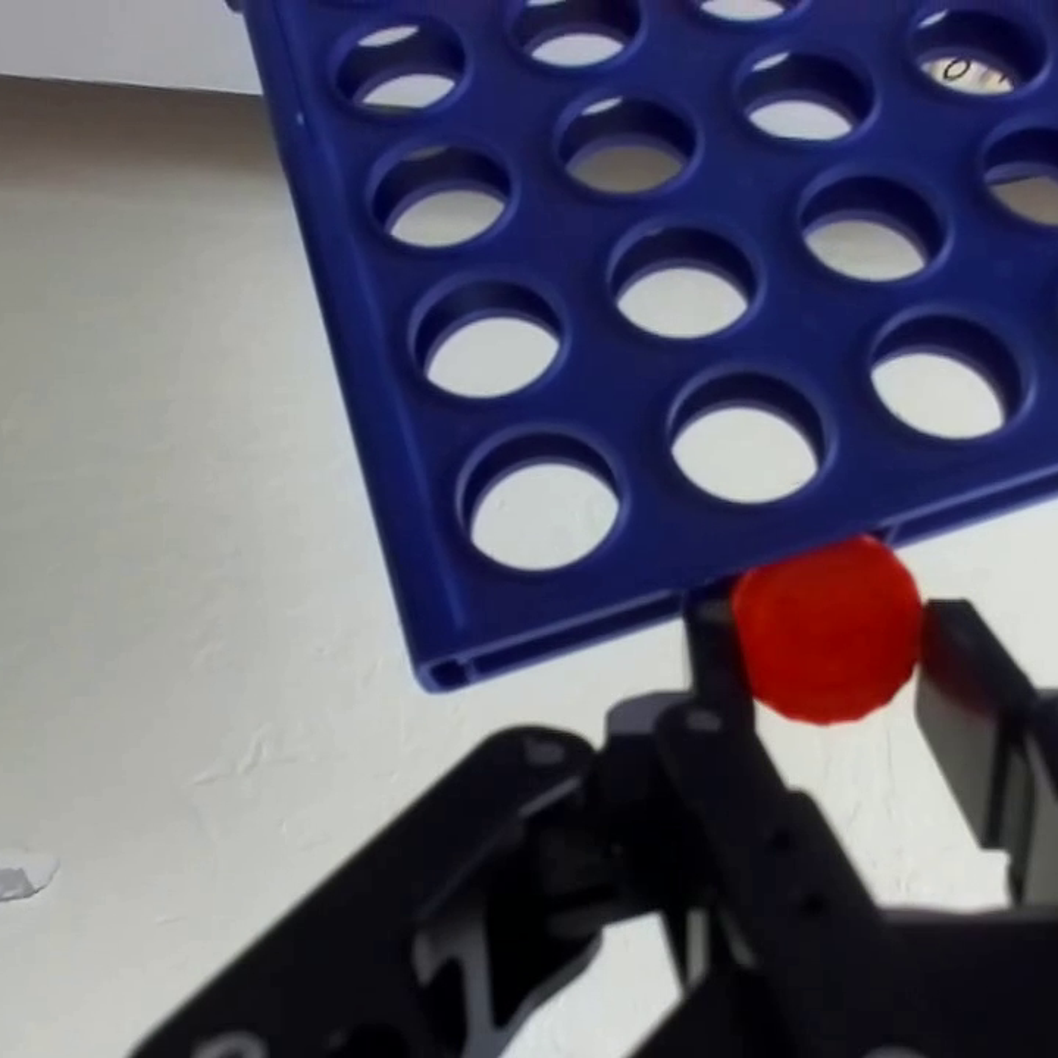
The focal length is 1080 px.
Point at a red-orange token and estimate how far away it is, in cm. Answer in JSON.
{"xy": [828, 607], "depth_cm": 16.0}
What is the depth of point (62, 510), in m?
0.310
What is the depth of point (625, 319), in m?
0.179
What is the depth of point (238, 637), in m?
0.313
